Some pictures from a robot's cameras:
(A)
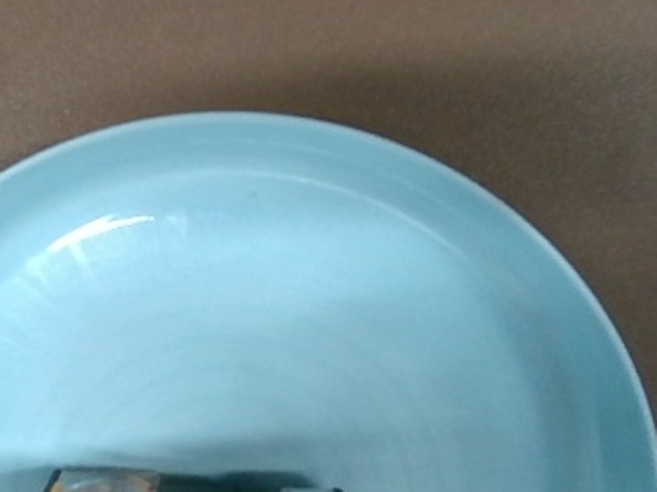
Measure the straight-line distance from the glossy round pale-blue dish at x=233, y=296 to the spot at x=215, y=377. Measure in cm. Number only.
2

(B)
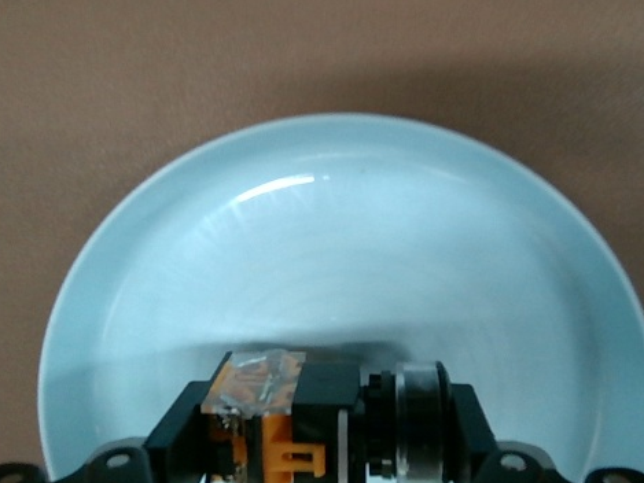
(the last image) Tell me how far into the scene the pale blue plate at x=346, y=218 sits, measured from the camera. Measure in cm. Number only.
16

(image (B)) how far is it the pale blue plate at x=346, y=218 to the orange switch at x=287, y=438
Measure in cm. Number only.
6

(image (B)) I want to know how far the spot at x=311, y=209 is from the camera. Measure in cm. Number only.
16

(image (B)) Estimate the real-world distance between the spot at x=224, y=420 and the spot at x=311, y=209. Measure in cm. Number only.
6

